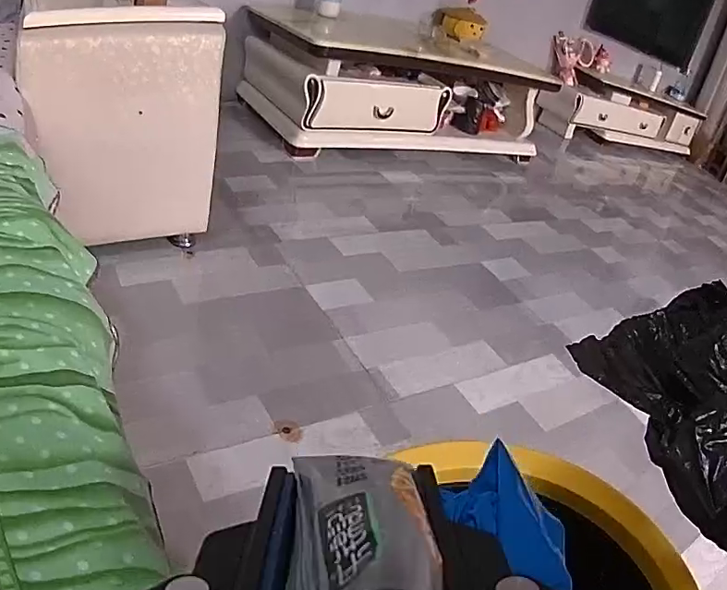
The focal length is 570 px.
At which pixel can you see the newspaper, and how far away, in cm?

No newspaper in view

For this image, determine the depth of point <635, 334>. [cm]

21.4 cm

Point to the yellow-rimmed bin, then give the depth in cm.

<656, 542>, 31.2 cm

